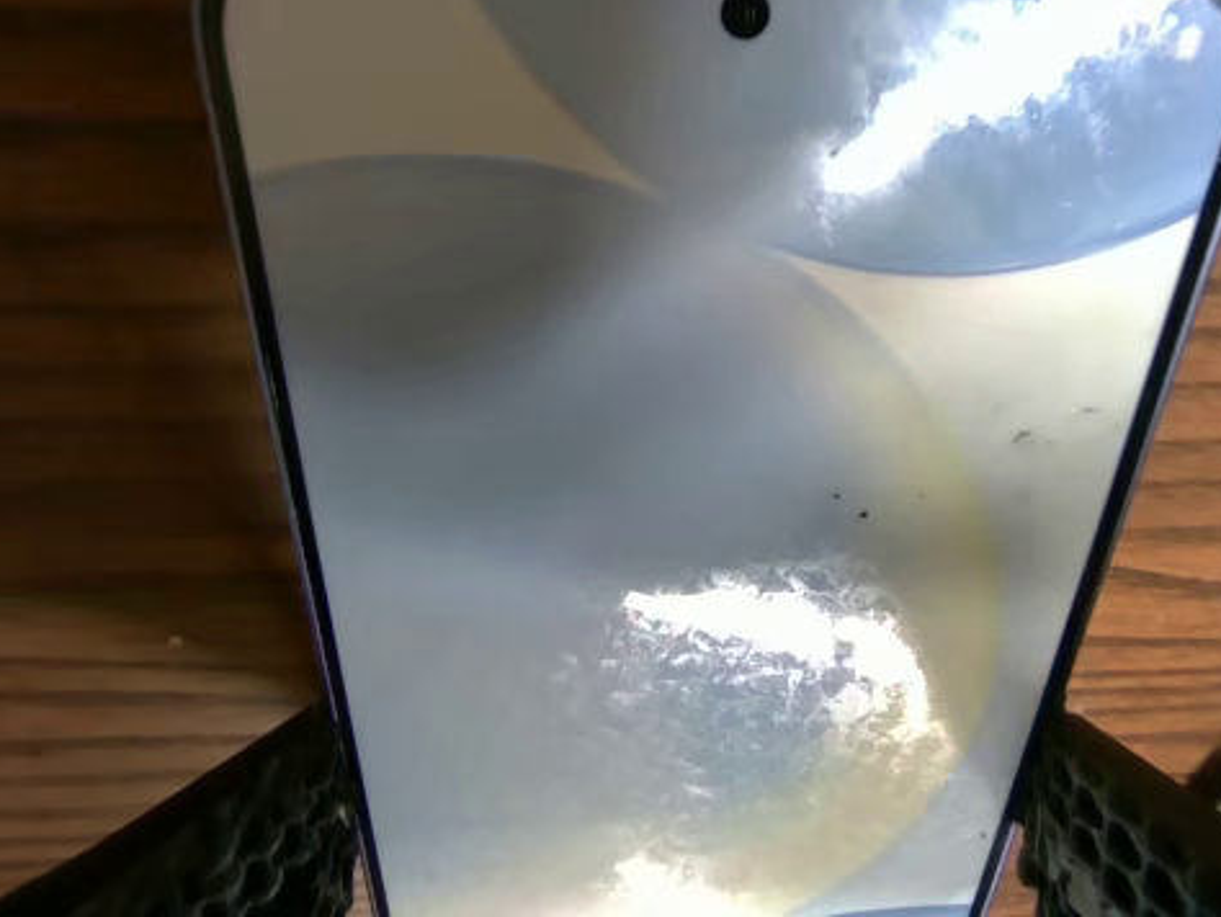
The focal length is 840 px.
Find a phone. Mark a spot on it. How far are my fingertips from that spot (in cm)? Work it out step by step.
Where the fingertips would meet: at (694, 751), depth ≈ 9.5 cm
Phone: at (727, 261), depth ≈ 6.3 cm
Forward = object depth − fingertip depth = 6.3 − 9.5 = -3.2 cm
Right of the fingertips ≈ 0.3 cm
Down from the fingertips ≈ -4.8 cm
Total distance = √(forward² + right² + down²) = √((-3.2)² + 0.3² + (-4.8)²) = 5.8 cm
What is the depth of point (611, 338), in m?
0.065
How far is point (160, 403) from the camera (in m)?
0.077
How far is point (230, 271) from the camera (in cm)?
7.2
